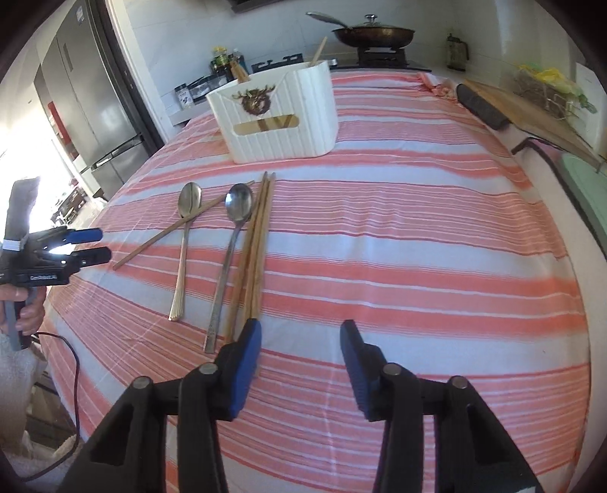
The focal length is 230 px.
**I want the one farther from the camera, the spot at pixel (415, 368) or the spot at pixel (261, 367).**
spot at pixel (261, 367)

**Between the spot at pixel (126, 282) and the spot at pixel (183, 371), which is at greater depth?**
spot at pixel (126, 282)

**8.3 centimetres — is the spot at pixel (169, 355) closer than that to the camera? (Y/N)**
N.

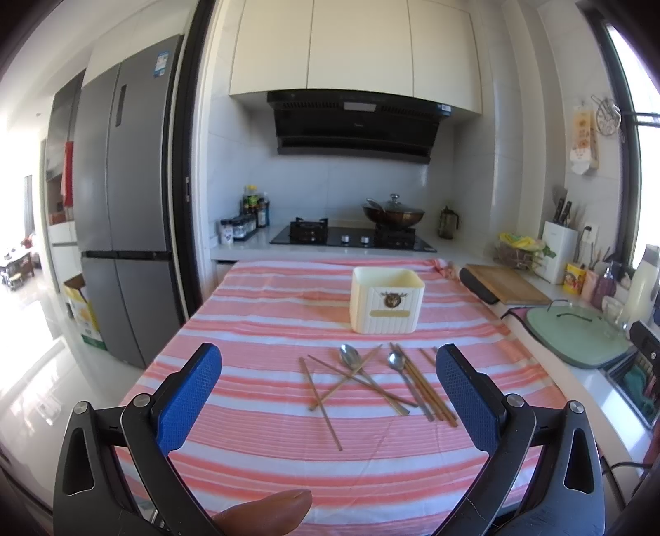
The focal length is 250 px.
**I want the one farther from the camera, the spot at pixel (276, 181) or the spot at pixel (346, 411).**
spot at pixel (276, 181)

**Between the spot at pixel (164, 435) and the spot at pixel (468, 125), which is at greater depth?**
spot at pixel (468, 125)

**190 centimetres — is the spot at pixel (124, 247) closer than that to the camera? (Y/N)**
Y.

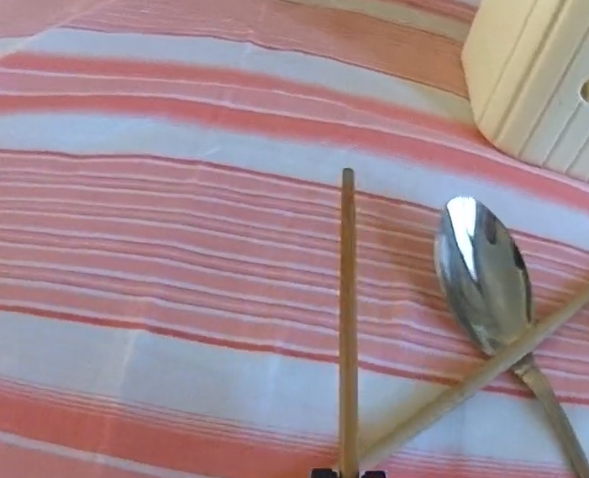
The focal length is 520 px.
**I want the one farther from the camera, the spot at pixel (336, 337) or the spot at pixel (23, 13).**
spot at pixel (23, 13)

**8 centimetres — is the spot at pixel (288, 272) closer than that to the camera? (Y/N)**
N.

